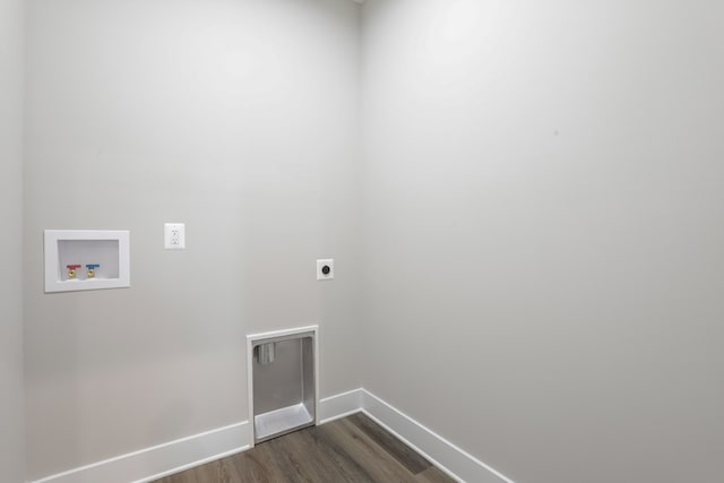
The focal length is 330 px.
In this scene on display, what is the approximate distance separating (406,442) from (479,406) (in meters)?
0.60

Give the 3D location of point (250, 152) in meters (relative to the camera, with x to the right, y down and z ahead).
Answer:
(-0.62, -0.49, 1.83)

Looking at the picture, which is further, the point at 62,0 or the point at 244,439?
the point at 244,439

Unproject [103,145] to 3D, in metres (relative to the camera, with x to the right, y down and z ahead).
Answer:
(-1.16, -0.43, 1.49)

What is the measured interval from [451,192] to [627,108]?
2.36ft

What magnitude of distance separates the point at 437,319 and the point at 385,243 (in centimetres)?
57

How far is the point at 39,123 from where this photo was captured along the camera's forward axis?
1.38 meters

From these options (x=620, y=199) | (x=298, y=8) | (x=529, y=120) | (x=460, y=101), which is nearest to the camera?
(x=620, y=199)

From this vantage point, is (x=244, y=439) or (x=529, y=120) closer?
(x=529, y=120)

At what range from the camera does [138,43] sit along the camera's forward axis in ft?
5.09

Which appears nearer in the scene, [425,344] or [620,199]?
[620,199]

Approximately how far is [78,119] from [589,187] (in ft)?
6.76

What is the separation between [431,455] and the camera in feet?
5.62

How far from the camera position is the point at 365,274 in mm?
2219

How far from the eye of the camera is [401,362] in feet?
6.36

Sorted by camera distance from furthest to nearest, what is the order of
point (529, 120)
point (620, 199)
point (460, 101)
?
1. point (460, 101)
2. point (529, 120)
3. point (620, 199)

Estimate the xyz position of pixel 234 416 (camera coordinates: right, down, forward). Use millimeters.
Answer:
(-697, 960, 1813)

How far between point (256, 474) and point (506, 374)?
4.23 ft

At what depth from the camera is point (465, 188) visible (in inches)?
60.7

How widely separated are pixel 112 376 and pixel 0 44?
52.7 inches

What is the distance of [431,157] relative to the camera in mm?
1711

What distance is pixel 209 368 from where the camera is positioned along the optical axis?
5.74 ft

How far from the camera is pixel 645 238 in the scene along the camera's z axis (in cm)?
100
